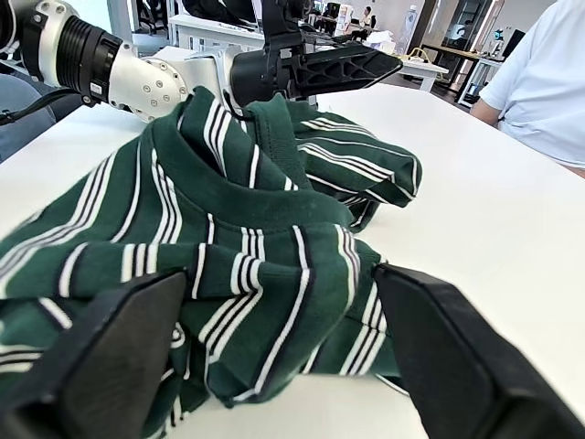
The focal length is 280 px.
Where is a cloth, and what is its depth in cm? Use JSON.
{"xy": [283, 276], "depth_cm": 9.6}
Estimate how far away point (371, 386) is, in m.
0.128
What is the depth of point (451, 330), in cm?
6.0
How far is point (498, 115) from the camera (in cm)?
87.0
